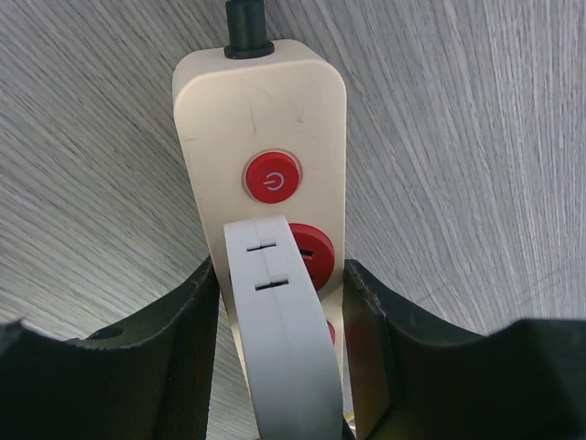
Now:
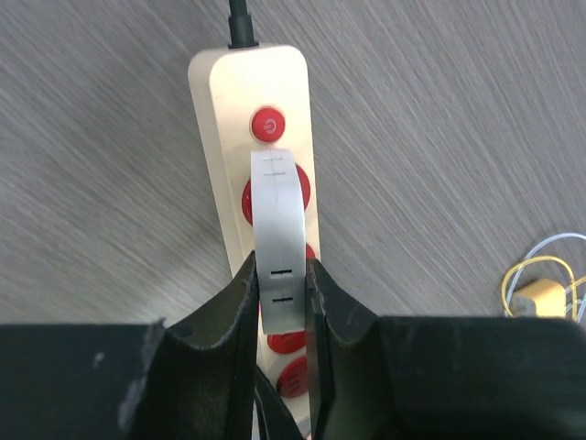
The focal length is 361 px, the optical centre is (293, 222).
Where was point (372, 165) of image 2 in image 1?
[430, 176]
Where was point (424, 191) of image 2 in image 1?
[491, 221]
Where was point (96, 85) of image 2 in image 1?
out of view
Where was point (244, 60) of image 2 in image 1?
moved
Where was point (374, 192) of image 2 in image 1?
[417, 215]
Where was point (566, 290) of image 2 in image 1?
out of view
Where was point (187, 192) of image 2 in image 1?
[75, 184]
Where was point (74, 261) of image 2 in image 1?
out of view
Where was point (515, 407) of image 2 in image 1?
on the gripper
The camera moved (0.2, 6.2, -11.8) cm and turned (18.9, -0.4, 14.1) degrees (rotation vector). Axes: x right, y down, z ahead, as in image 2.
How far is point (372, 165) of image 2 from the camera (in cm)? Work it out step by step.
Match in image 1: (430, 176)
Lens distortion: small
With the camera's turn undone = (430, 176) rotated by (-18.9, 0.4, -14.1) degrees = (432, 262)
Shift in y = 262 - 165 = 97 px
Pixels from centre = 262 - 222 = 40 px
Depth = (focal length · move down - pixels from centre · move ahead) / shift = (361 · 6.2 - 40 · (-11.8)) / 97 = (2238.2 - (-472)) / 97 = 2710.2 / 97 = 27.9 cm
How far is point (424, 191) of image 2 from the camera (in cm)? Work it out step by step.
Match in image 1: (491, 221)
Lens distortion: small
With the camera's turn undone = (491, 221) rotated by (-18.9, 0.4, -14.1) degrees = (509, 291)
Shift in y = 291 - 191 = 100 px
Pixels from centre = 291 - 222 = 69 px
Depth = (focal length · move down - pixels from centre · move ahead) / shift = (361 · 6.2 - 69 · (-11.8)) / 100 = (2238.2 - (-814.2)) / 100 = 3052.4 / 100 = 30.5 cm
